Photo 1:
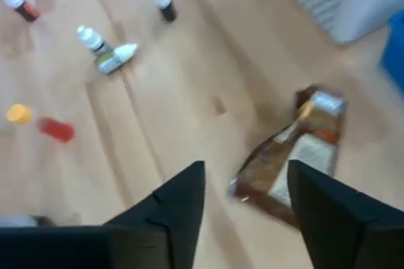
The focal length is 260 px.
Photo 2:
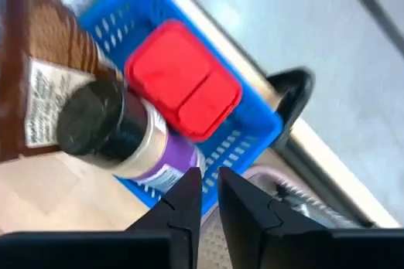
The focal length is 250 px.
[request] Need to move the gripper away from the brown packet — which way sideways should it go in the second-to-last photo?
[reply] Left
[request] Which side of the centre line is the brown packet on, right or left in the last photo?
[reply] Left
